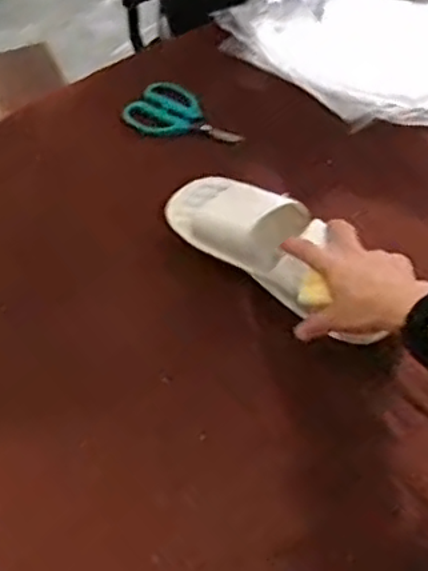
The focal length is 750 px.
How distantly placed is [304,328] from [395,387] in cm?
9.8

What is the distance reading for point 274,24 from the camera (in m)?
0.997

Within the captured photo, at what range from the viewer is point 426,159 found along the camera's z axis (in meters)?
0.859

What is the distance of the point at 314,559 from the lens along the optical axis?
2.111 feet

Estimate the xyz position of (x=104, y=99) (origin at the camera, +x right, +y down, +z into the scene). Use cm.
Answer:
(-14.0, -24.1, 94.0)

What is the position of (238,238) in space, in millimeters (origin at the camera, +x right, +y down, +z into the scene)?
(22, -49, 745)

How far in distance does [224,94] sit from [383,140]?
0.650 ft

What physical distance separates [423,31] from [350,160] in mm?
380

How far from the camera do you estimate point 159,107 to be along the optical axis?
92.2 centimetres

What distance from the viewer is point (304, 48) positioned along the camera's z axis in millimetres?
1304

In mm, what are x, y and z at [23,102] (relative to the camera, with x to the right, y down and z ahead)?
(-369, -355, 1394)

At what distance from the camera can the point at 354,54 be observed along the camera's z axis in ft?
4.115

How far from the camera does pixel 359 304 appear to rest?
628 millimetres

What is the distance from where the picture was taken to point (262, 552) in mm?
648

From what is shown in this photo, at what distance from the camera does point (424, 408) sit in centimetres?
70.7
